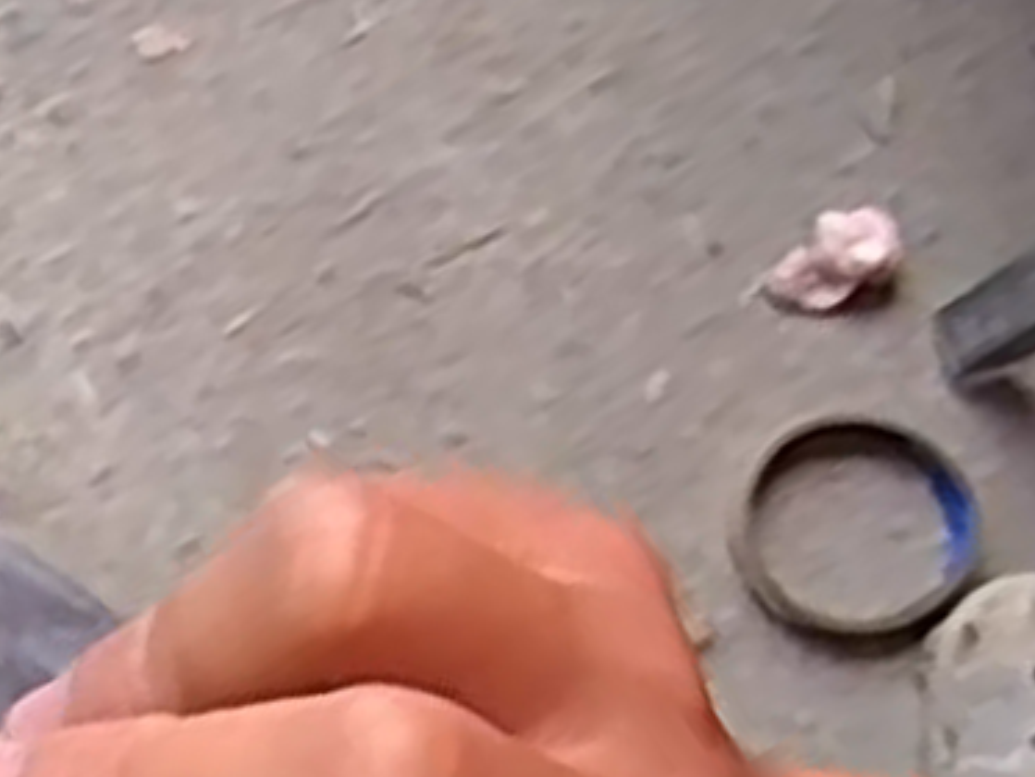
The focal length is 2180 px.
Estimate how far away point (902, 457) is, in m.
0.781
